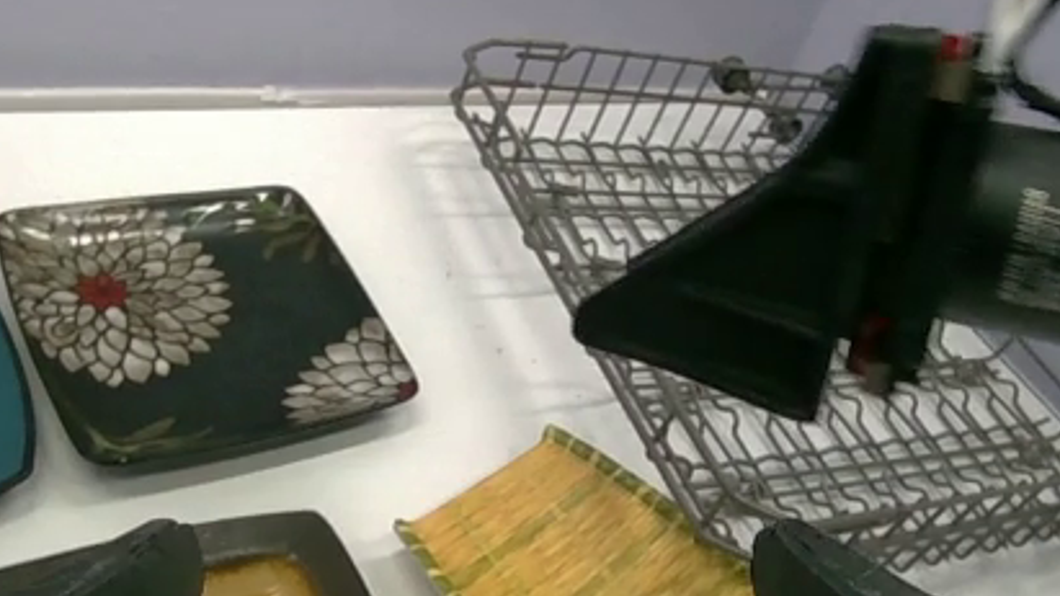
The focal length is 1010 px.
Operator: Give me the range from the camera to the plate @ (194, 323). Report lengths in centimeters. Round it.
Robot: 56 cm
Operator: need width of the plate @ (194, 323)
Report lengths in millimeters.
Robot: 188 mm
